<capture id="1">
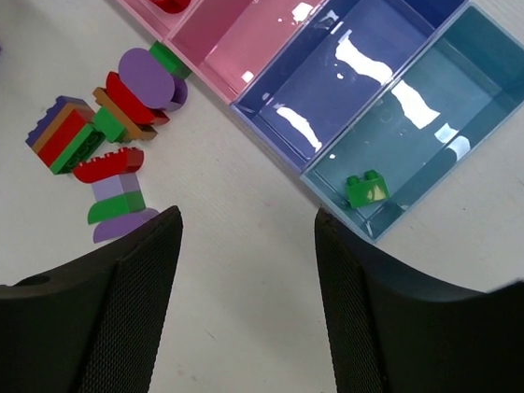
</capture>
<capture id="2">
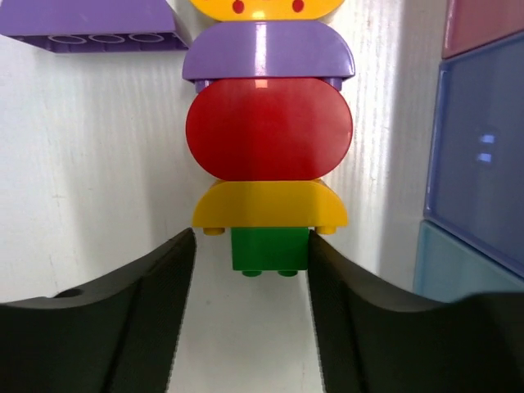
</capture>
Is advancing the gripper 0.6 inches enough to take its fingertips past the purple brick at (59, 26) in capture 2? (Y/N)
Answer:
N.
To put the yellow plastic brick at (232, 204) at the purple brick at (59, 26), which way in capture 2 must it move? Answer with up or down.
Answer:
Up.
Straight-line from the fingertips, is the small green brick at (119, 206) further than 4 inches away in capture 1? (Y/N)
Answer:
Y.
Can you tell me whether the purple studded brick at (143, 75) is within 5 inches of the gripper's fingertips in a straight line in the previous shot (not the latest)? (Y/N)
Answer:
N.
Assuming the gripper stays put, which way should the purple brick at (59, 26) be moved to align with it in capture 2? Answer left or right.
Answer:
Right.
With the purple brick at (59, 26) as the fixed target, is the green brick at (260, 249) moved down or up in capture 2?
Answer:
Up.
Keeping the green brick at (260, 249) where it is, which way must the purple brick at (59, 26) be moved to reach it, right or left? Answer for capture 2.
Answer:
Right.
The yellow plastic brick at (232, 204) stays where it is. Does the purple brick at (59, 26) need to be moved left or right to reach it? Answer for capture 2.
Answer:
Right.
